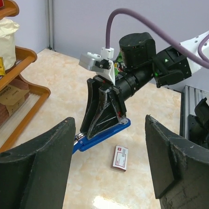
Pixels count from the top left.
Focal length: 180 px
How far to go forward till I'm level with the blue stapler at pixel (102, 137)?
about 116 mm
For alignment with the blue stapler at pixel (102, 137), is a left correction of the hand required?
yep
